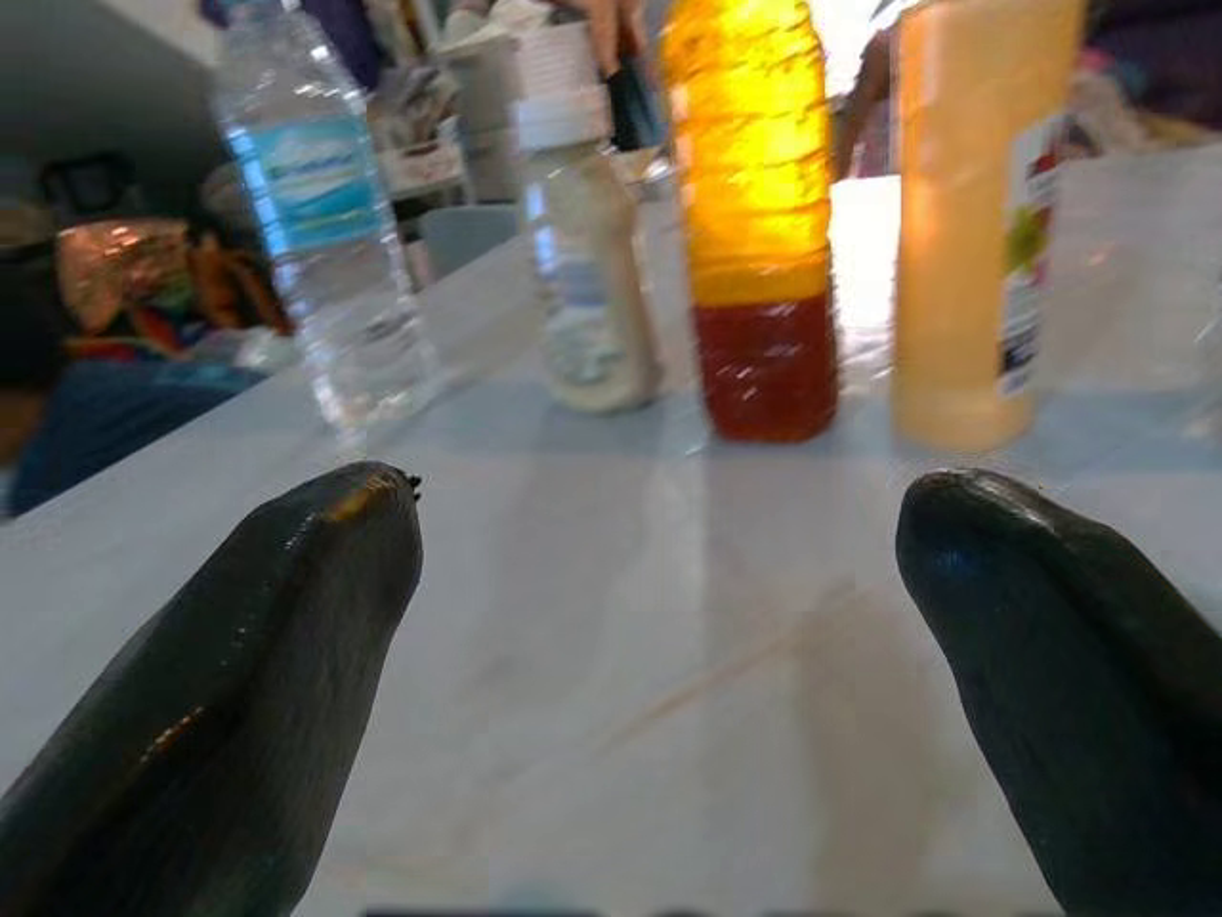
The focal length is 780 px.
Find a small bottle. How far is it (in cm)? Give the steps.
Location: (579, 211)
Edge pixels: (526, 227), (637, 210)
Apparent size = √((637 - 526)² + (227 - 210)²) = 112 px
Actual size ≈ 4.8 cm
Distance = focal length · actual size / apparent size = 780 · 4.8 / 112 = 33.4 cm
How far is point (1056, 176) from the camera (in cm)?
24.8
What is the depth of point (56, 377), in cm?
87.6
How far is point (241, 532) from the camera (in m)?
0.08
